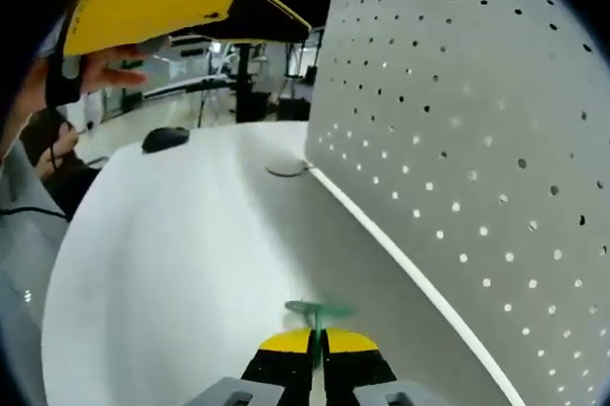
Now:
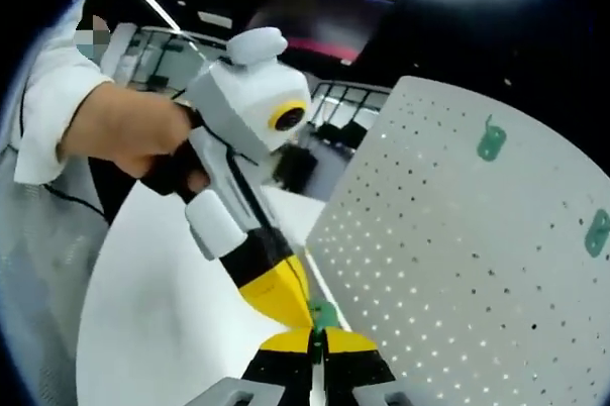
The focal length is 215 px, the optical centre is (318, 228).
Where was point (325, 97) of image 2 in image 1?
[302, 49]
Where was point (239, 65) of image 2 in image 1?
out of view
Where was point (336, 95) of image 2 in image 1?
[313, 41]
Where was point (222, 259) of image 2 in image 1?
moved
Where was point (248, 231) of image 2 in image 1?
moved
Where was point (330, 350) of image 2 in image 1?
on the gripper
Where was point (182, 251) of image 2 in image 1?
[139, 212]
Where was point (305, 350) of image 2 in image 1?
on the gripper
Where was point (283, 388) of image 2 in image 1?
on the gripper
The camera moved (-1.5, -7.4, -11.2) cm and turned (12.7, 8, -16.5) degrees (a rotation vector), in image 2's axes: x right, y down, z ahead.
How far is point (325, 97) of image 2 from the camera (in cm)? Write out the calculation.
In image 1: (302, 49)
Lens distortion: too large to triangulate
Depth ≈ 453.1 cm
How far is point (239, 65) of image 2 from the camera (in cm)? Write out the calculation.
In image 1: out of view, so can't triangulate
Depth ≈ 9.5 cm
